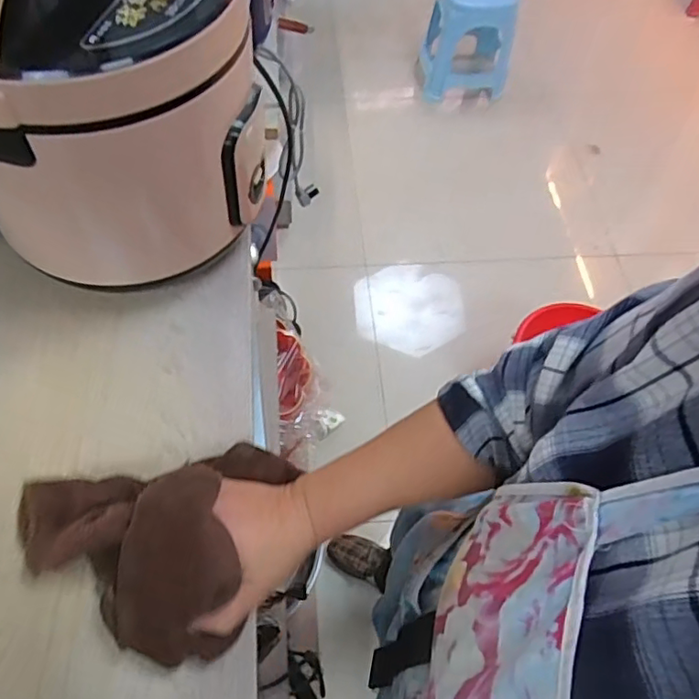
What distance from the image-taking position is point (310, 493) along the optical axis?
0.462 metres

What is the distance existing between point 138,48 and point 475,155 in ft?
6.990

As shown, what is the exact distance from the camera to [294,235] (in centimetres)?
179.6

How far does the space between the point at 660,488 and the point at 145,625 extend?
14.13 inches

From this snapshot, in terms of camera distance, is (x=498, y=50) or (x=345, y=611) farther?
(x=498, y=50)

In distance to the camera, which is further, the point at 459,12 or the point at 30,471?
the point at 459,12

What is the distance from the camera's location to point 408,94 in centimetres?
216.8

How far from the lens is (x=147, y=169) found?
1.926 feet

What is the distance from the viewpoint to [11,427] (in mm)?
525

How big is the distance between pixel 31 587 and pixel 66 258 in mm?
287

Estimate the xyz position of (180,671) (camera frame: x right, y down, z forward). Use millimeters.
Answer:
(-129, 247, 431)

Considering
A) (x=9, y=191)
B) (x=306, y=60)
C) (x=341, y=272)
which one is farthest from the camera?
(x=306, y=60)

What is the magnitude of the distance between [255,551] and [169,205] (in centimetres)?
37.2

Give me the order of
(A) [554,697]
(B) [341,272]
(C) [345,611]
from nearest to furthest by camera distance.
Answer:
(A) [554,697] → (C) [345,611] → (B) [341,272]

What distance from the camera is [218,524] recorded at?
423mm

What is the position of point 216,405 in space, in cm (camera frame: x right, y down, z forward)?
(-12.7, 5.4, 54.9)

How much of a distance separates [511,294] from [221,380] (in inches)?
54.21

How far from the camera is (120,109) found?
0.404 m

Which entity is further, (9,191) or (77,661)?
(9,191)

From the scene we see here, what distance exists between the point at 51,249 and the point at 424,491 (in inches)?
15.41

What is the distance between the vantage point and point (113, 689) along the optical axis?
419 millimetres

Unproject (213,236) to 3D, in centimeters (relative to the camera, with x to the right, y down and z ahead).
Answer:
(-15.2, -12.6, 64.7)

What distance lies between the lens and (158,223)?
1.942 feet
